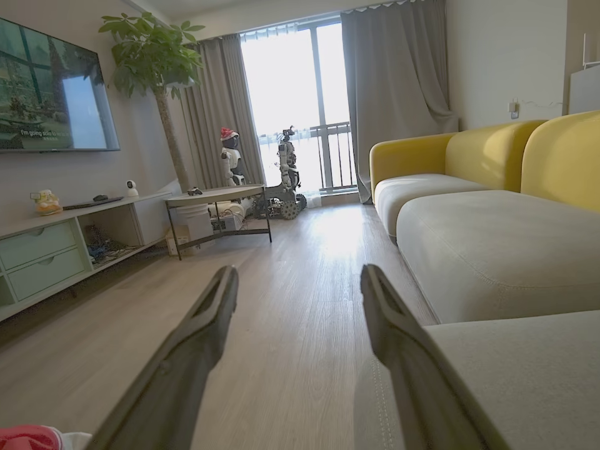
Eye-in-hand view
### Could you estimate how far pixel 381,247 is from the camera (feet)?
6 feet

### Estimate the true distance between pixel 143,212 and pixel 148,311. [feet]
3 feet

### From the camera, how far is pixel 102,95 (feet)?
8 feet

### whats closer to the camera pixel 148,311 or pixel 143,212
pixel 148,311

